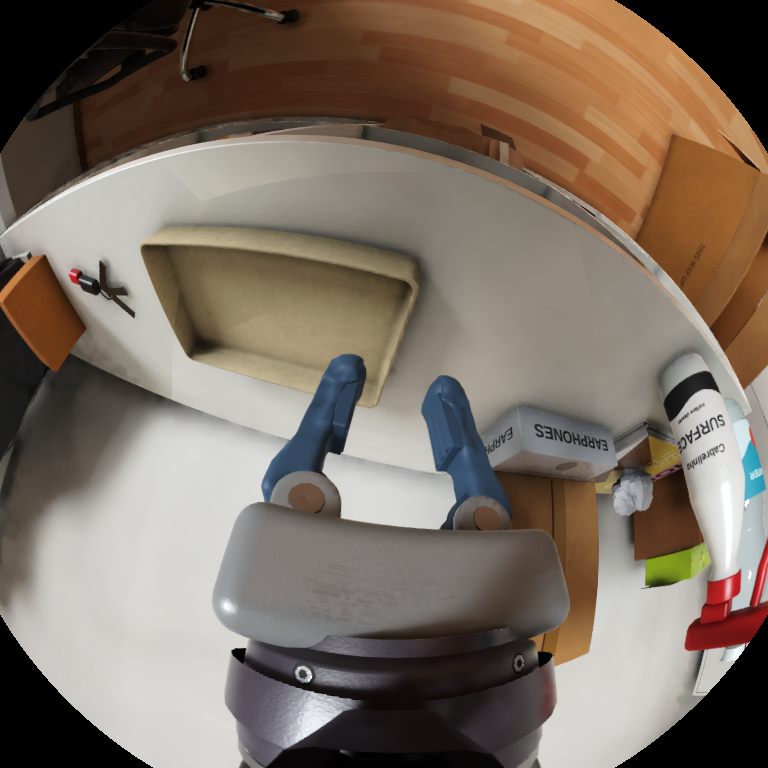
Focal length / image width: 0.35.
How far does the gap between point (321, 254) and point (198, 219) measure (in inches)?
3.90

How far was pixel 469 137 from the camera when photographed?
38.4 centimetres

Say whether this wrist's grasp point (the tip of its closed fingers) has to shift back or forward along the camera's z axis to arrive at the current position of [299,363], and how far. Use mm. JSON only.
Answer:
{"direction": "forward", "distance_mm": 105}

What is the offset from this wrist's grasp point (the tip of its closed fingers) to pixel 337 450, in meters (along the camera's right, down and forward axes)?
(-0.022, 0.022, -0.030)

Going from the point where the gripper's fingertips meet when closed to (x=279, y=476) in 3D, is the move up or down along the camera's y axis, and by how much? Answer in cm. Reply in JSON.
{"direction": "down", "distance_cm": 2.4}

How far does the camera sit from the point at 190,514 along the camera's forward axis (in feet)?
1.050

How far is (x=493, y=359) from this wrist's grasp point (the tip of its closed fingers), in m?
0.102

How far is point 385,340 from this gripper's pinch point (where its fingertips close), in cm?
7.3

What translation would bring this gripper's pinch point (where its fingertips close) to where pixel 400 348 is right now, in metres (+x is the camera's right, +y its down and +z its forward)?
(0.007, -0.027, 0.074)

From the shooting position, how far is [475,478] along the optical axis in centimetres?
8.1

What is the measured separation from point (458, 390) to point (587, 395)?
0.178 m

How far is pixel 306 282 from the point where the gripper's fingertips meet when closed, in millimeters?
90

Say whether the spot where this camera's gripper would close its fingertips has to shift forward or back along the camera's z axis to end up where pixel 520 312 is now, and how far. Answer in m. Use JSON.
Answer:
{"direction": "forward", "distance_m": 0.027}

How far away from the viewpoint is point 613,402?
19.8 centimetres

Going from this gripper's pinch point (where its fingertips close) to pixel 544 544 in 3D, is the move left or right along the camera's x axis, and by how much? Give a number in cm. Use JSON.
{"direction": "right", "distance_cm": 3.2}

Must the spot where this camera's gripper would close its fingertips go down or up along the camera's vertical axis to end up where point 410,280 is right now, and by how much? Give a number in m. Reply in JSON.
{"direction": "up", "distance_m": 0.050}

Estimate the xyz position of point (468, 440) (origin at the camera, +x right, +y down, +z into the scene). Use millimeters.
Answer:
(31, 20, 93)

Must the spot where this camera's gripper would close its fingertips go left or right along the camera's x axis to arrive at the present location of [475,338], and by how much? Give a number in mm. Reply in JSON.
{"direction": "right", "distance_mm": 57}

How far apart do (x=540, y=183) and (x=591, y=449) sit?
0.435 m

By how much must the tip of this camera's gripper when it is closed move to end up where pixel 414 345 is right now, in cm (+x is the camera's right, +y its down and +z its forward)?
(1.7, -2.9, 6.9)
